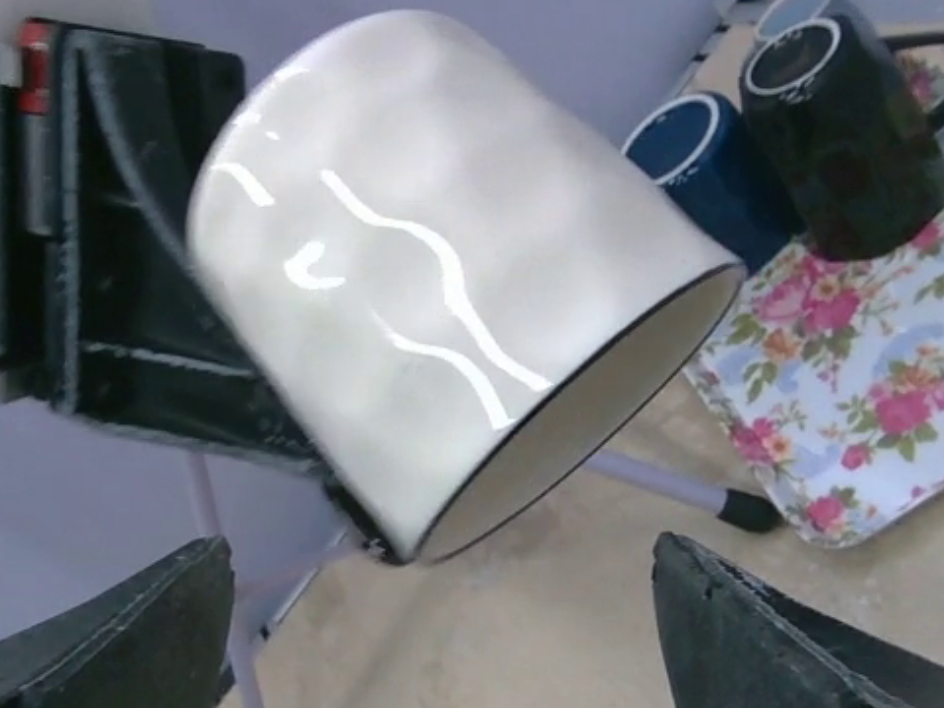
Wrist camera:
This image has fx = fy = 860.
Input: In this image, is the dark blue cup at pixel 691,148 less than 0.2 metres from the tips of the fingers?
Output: nope
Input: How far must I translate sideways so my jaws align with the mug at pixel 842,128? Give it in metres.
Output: 0.196 to the right
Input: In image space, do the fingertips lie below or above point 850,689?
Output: above
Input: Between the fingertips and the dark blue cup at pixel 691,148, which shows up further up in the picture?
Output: the dark blue cup at pixel 691,148
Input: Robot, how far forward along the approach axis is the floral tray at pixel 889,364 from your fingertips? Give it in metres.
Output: 0.243
